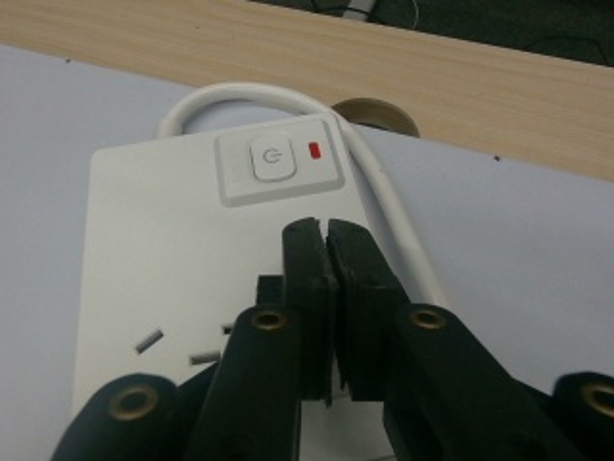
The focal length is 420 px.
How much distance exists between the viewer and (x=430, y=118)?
0.208 metres

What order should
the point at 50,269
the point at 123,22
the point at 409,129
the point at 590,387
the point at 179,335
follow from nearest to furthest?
1. the point at 590,387
2. the point at 179,335
3. the point at 50,269
4. the point at 409,129
5. the point at 123,22

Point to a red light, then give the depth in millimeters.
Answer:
(315, 150), 134 millimeters

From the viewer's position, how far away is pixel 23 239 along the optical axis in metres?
0.150

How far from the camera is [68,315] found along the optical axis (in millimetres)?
136

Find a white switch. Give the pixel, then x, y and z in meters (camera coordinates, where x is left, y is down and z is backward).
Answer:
[273, 160], at (0.011, -0.022, -0.131)

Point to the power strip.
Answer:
[156, 250]

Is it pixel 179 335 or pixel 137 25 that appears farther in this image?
pixel 137 25

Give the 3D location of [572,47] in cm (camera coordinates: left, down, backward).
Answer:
(-71.8, -49.7, -116.2)

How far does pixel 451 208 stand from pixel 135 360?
0.116m

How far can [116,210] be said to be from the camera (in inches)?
4.96

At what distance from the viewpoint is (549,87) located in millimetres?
218

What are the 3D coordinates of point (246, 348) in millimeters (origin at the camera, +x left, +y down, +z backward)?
(9, 18, -64)

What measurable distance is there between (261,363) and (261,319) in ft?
0.038

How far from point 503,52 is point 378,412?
21.9 cm

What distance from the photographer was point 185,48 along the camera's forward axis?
0.768ft

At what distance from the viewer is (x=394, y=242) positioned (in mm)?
139

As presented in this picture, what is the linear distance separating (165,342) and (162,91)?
0.126 metres

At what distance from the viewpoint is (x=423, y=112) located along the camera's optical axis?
210mm

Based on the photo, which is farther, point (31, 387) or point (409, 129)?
point (409, 129)
